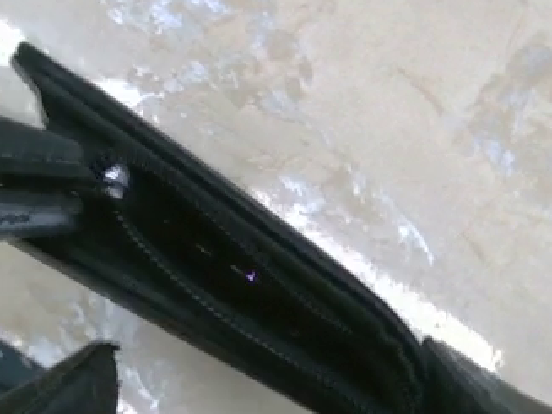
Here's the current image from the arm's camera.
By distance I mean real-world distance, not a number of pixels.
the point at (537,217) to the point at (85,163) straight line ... 31 cm
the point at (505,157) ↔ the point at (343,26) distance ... 11 cm
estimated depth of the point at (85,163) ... 11 cm
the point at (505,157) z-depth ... 37 cm
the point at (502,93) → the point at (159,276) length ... 30 cm
